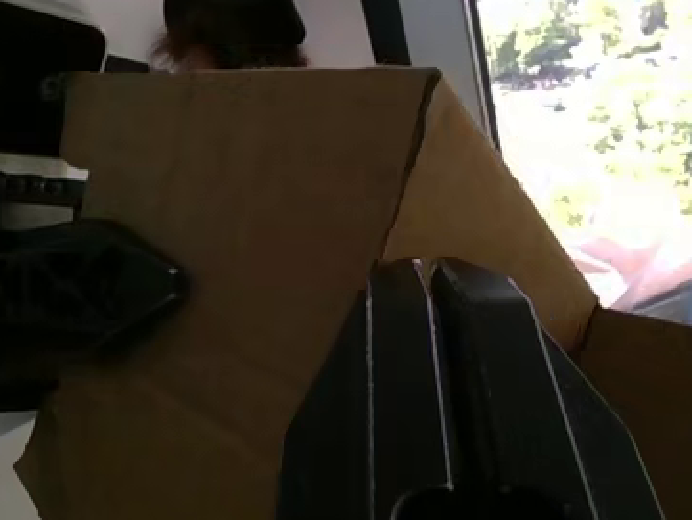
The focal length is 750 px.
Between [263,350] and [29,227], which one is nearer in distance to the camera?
[263,350]

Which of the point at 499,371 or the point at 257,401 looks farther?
the point at 257,401

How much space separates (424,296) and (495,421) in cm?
2.8

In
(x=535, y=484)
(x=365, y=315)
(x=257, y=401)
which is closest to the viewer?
(x=535, y=484)

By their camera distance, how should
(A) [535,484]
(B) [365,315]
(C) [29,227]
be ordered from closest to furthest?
(A) [535,484]
(B) [365,315]
(C) [29,227]

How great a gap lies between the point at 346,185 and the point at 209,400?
50 millimetres

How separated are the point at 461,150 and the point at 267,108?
1.32 inches

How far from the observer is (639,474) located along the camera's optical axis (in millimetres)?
64

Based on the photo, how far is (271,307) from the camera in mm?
120

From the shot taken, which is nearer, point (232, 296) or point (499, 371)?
point (499, 371)

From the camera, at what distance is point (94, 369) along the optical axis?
16.4 centimetres

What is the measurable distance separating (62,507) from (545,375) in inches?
5.44

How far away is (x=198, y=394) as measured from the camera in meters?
0.13

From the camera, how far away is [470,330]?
0.255 ft

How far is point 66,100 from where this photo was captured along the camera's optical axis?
198 millimetres

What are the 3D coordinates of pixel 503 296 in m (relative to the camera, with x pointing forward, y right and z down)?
(0.086, 0.018, 0.004)

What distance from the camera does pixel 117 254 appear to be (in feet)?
0.49

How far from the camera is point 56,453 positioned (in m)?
0.18

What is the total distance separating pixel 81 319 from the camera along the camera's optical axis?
15.4cm

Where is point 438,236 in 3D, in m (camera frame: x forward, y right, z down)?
(0.113, 0.014, -0.003)

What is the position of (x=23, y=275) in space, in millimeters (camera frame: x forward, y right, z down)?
(170, -73, 3)

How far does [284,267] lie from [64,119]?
111mm

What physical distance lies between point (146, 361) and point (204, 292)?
0.02m
